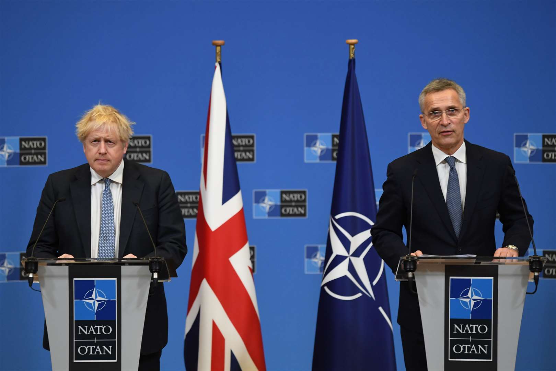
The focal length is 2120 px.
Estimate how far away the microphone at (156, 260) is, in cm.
711.6
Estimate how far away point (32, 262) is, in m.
7.106
